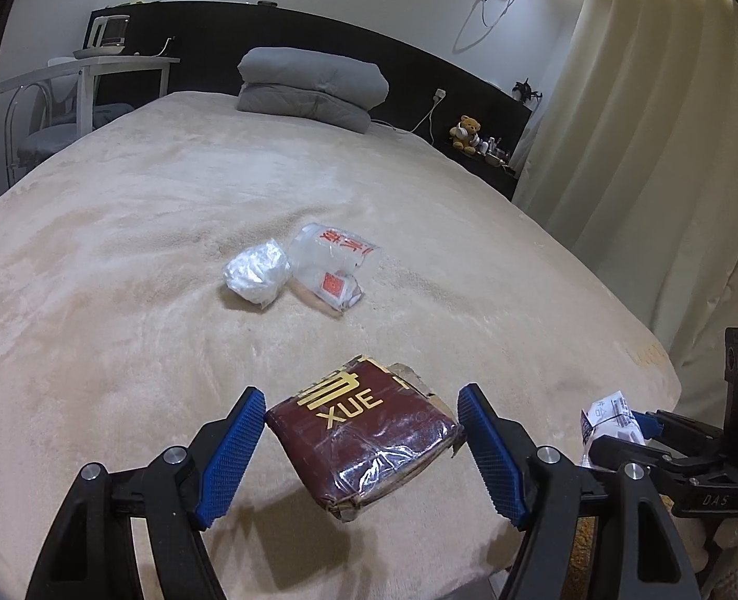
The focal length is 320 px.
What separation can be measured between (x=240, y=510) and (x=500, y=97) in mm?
2520

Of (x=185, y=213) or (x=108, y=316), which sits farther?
(x=185, y=213)

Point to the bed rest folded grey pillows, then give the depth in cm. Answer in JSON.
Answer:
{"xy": [310, 87], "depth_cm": 117.1}

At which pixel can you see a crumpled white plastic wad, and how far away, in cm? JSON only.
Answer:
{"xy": [257, 272], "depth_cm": 25.9}

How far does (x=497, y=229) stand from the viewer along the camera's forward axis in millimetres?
721

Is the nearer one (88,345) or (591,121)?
(88,345)

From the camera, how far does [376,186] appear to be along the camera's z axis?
649mm

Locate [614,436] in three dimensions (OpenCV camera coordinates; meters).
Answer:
(0.143, 0.077, 0.133)

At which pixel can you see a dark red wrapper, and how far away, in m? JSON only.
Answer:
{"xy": [362, 431], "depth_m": 0.094}

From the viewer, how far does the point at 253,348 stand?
0.23 metres

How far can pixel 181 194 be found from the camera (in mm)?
374

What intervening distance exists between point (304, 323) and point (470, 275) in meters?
0.28

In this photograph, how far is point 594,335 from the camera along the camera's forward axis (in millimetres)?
462

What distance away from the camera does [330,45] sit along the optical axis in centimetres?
138.5

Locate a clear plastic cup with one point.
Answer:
(333, 265)

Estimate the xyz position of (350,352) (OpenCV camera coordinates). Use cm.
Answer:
(-1.5, 4.4, 26.5)

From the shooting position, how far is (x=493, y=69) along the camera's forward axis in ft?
5.64

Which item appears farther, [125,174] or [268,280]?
[125,174]

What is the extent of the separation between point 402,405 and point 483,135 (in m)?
2.39

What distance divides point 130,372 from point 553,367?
1.415 feet

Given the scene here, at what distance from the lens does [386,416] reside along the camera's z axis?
3.91 inches
